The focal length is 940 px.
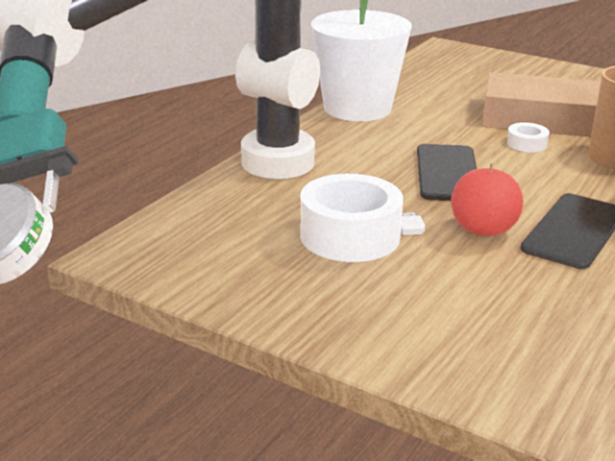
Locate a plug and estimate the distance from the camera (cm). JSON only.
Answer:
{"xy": [411, 224], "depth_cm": 100.7}

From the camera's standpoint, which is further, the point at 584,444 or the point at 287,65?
the point at 287,65

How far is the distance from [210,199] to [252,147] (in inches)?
3.47

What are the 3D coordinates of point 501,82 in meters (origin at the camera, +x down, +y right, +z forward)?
(-0.203, 0.265, 1.295)

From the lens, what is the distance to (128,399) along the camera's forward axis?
2.190m

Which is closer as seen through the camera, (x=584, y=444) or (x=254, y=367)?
(x=584, y=444)

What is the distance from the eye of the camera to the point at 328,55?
1.240m

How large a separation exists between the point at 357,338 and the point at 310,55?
0.382m

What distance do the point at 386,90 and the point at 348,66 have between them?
0.225ft

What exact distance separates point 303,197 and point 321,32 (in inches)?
13.50

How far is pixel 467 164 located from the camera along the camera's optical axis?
1.143 meters

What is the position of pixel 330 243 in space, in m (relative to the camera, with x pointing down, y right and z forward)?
(0.013, 0.023, 0.949)

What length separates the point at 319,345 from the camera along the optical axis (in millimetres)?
828

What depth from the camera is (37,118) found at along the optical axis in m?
0.829

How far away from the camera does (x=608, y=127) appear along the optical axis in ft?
3.744

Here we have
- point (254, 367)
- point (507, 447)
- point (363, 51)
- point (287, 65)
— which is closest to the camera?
point (507, 447)

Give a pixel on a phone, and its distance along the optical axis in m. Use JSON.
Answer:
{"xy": [574, 230], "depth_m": 1.001}

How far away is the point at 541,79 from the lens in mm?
1307

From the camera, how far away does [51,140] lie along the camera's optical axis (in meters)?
0.817
